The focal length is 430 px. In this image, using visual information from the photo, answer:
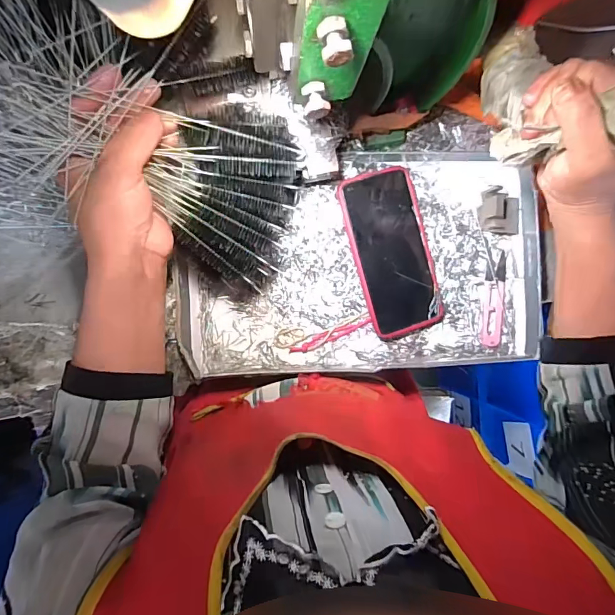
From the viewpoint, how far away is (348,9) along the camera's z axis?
191 mm

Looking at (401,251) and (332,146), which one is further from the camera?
(401,251)

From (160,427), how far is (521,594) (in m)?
0.262

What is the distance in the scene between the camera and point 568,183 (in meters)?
0.286

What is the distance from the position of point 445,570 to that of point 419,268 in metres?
0.280

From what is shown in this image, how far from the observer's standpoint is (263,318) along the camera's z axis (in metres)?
0.433

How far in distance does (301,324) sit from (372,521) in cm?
21.9

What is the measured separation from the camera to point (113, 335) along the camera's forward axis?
306 mm

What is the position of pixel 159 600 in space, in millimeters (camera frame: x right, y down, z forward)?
(-76, 150, 220)

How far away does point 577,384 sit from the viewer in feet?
1.159

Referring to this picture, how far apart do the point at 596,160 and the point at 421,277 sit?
0.629 feet

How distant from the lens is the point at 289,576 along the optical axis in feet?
0.707

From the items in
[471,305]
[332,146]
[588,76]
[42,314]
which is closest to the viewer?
[588,76]

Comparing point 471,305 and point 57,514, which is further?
point 471,305

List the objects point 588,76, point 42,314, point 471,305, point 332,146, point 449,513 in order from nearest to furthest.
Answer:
point 449,513
point 588,76
point 332,146
point 42,314
point 471,305

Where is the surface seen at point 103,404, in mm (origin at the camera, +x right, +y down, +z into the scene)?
(-144, 68, 302)

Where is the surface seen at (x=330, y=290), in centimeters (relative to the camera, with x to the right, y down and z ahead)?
(2.4, -1.7, 44.3)

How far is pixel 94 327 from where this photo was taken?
30.2 cm

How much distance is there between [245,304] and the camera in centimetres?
43.2

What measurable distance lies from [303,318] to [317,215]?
10.4cm

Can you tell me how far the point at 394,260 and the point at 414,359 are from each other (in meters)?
0.109

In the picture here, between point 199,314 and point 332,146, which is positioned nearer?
point 332,146

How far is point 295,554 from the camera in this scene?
8.81 inches
